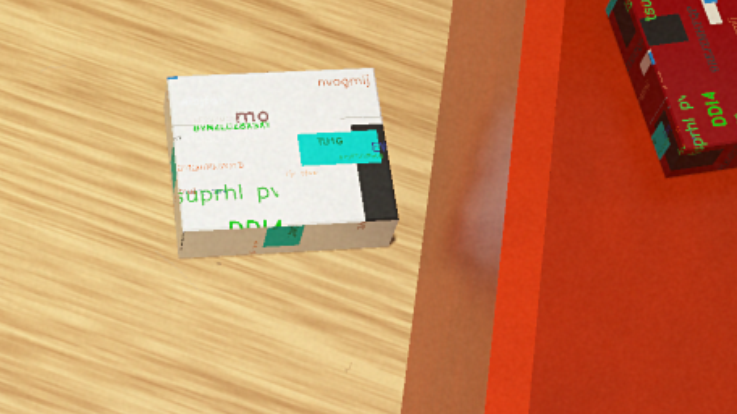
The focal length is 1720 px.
The distance from the camera to the box seen at <724, 67> is 71.3 cm.
The Euclidean distance from the box seen at <724, 67> to the spot at pixel <309, 146> measures 17.7 cm.
The vector from the spot at pixel <442, 88> to the spot at pixel <539, 367> has a length of 12.8 cm.
The depth of the spot at pixel <539, 367> is 66.6 cm.
Of the spot at pixel <442, 88> and the spot at pixel <482, 76>, the one nearer the lens is the spot at pixel <482, 76>.
In this image, the depth of the spot at pixel <314, 104> is roughly 67.7 cm.
